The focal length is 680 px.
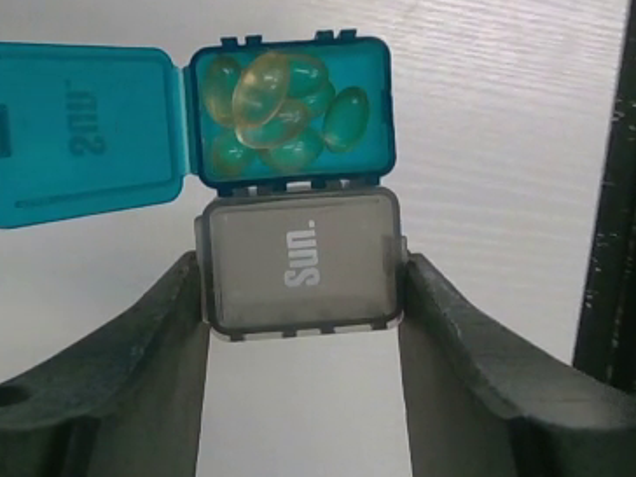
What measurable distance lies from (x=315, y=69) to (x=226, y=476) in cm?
21.9

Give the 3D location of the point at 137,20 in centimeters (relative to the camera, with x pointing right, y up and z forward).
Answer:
(-7.7, 9.2, 28.2)

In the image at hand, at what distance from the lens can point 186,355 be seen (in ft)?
0.38

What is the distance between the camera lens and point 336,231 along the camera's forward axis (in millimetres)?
133

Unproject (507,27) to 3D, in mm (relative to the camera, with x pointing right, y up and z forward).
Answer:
(82, 91, 289)

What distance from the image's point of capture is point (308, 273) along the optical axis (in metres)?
0.13

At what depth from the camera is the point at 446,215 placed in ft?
0.96

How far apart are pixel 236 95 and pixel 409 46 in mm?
176

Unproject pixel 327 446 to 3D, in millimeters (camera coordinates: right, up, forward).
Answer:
(4, -88, 300)

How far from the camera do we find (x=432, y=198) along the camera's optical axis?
29.3 centimetres

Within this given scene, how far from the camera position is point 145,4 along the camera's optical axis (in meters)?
0.28

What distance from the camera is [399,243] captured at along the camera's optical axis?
13.5 cm

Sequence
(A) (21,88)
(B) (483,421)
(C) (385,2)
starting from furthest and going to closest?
1. (C) (385,2)
2. (A) (21,88)
3. (B) (483,421)

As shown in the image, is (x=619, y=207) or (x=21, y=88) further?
(x=619, y=207)

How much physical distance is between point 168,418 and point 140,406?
1.6 centimetres

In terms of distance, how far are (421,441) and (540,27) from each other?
22.3 cm

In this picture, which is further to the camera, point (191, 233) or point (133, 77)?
point (191, 233)

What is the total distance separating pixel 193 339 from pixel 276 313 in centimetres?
1.8

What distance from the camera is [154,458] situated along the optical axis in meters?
0.10

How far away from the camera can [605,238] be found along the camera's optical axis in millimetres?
301

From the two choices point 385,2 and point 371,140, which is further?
point 385,2

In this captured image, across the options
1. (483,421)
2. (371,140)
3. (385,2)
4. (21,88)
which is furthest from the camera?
(385,2)
